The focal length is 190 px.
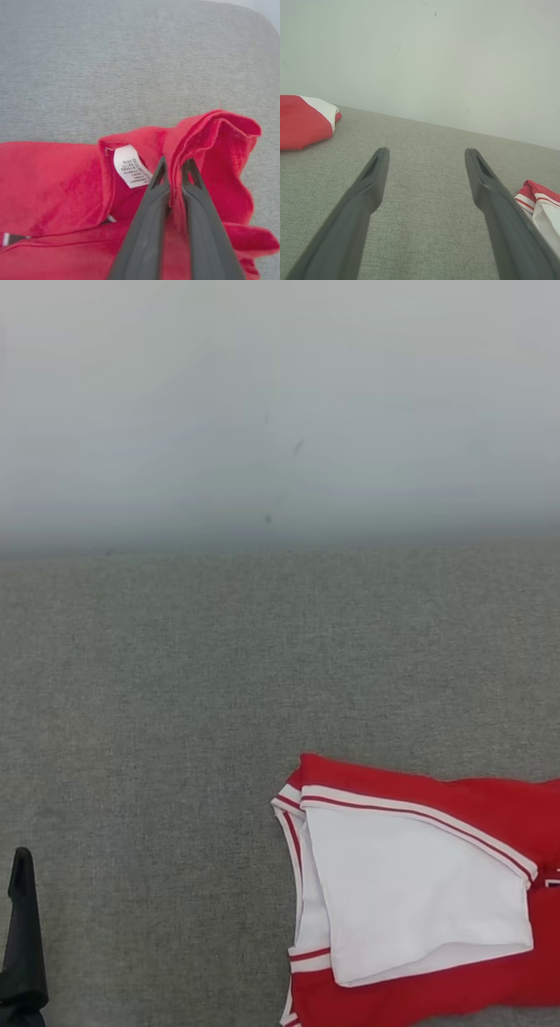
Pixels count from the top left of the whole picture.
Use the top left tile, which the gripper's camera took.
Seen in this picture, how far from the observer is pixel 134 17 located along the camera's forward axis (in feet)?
0.886

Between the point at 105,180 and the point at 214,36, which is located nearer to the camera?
the point at 105,180

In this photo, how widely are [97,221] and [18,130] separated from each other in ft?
0.361

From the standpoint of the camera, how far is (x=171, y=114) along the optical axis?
0.200 meters

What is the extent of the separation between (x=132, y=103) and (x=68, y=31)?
132 millimetres

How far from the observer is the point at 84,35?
0.249 metres

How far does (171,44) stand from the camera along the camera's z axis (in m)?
0.246

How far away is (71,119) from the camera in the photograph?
197mm

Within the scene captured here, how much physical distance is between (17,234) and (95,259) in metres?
0.061

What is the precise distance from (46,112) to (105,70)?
0.244 feet

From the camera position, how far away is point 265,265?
0.485 feet

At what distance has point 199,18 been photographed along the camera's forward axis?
0.913ft

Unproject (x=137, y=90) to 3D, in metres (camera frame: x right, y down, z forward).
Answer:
(-0.002, -0.053, 0.212)

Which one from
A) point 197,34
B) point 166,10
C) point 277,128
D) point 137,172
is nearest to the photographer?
point 137,172

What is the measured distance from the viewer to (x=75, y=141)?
188mm

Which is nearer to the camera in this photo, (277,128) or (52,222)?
(52,222)

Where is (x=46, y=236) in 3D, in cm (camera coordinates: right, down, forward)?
(-6.8, 7.1, 15.5)
